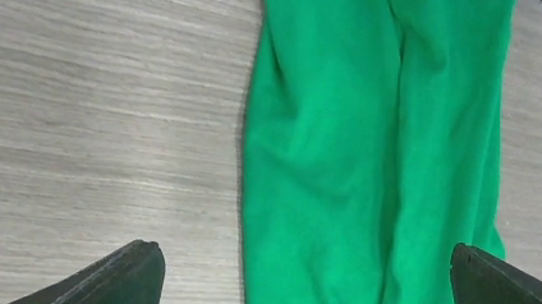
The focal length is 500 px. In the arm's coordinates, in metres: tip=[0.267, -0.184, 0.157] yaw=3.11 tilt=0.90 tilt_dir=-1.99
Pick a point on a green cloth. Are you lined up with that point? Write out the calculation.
Green cloth: pixel (373, 125)
Where the gripper would land if lowered straight down: (195, 209)
Error right in the image: about 0.108 m
Error up in the image: about 0.048 m
Image right, in the arm's axes = (cos(yaw), sin(yaw)) = (cos(3.11), sin(3.11)) = (-1.000, 0.032)
Image up, in the arm's axes = (-sin(yaw), cos(yaw)) = (-0.032, -1.000)
Move = error right * image right + error up * image up = 0.108 * (-1.000, 0.032) + 0.048 * (-0.032, -1.000) = (-0.110, -0.045) m
Target = tip + move = (0.267, -0.184) + (-0.110, -0.045) = (0.157, -0.229) m
Length of the move = sqrt((-0.110)^2 + (-0.045)^2) = 0.119 m
Lined up (within 0.02 m)? 0.119 >= 0.02, so no
